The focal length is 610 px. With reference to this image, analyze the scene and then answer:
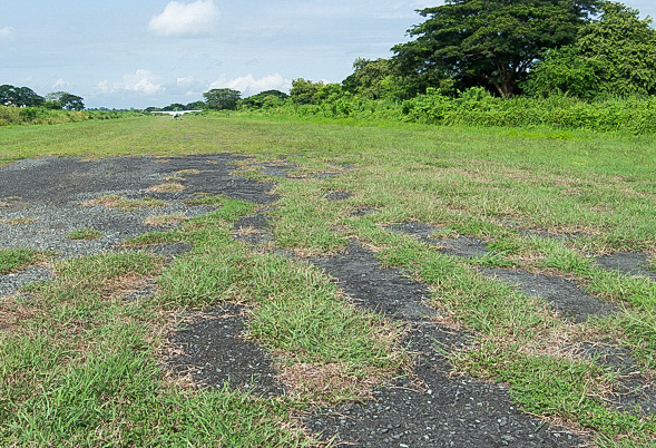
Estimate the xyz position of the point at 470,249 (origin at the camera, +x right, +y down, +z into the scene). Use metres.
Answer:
(1.43, 0.25, 6.56)

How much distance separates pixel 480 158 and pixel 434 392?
12134 millimetres

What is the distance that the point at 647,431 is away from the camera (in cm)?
316

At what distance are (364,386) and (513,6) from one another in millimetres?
37731

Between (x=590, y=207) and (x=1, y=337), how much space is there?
7565 millimetres

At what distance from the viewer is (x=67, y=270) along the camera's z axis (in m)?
5.18

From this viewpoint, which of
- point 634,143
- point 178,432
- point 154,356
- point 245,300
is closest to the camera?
point 178,432

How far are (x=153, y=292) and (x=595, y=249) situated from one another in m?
4.56

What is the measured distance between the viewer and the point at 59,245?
6.12 metres

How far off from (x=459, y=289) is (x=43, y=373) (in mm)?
3232

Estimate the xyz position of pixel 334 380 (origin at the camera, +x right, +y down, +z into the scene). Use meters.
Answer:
(0.02, 0.88, 3.48)

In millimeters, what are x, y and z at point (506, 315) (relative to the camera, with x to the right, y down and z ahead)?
(1220, 643, 4525)

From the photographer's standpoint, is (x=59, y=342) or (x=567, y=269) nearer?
(x=59, y=342)

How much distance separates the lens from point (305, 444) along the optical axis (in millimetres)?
2819

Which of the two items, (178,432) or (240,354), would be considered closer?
(178,432)

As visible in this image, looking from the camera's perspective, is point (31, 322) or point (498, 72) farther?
point (498, 72)

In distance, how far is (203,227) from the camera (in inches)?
281

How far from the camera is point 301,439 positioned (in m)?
2.87

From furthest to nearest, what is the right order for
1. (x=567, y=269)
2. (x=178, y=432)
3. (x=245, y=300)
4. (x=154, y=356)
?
(x=567, y=269) > (x=245, y=300) > (x=154, y=356) > (x=178, y=432)

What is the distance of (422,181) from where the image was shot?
10.8 m

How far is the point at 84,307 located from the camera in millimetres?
4326

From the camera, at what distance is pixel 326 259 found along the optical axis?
6.02m

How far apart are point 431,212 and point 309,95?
68.0 metres
